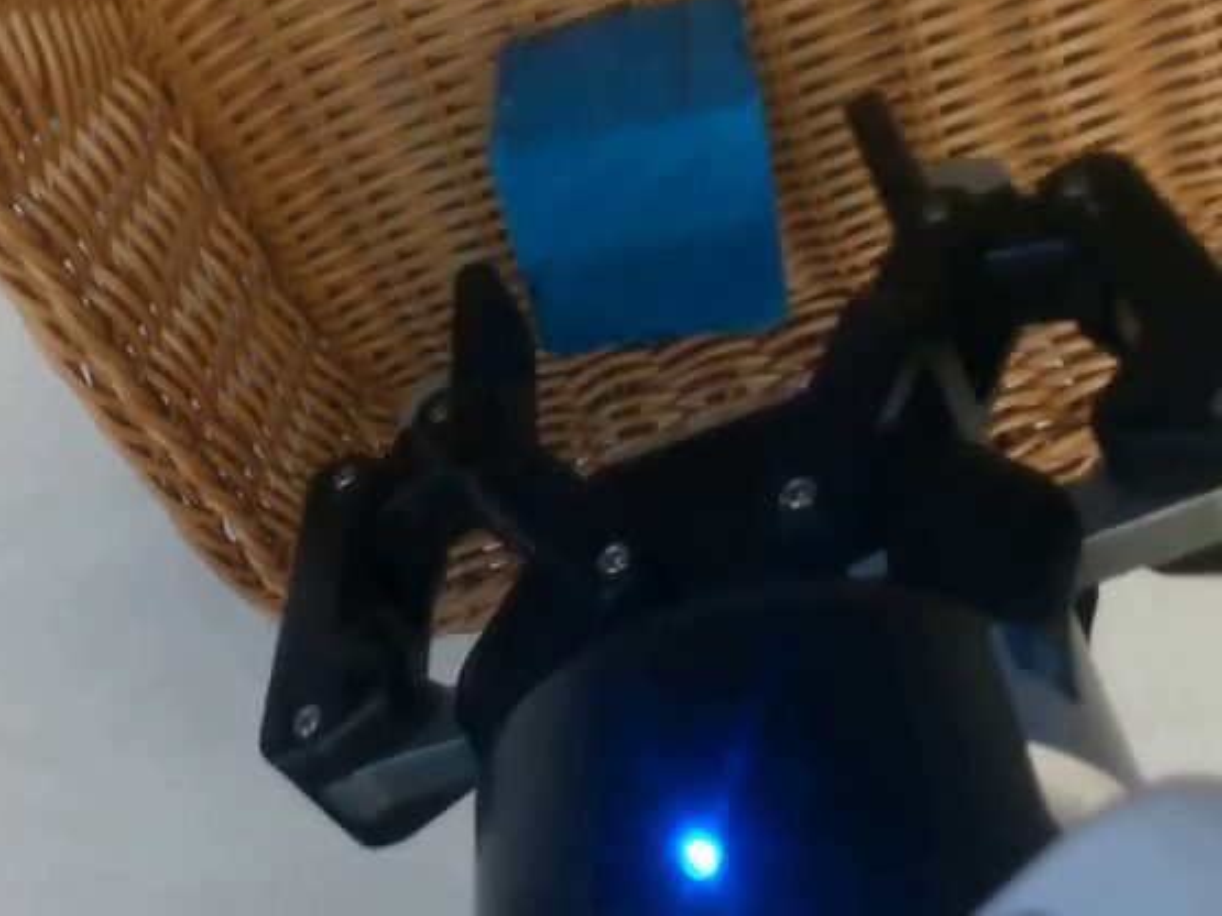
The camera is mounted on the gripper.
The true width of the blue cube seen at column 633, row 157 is 48 mm.
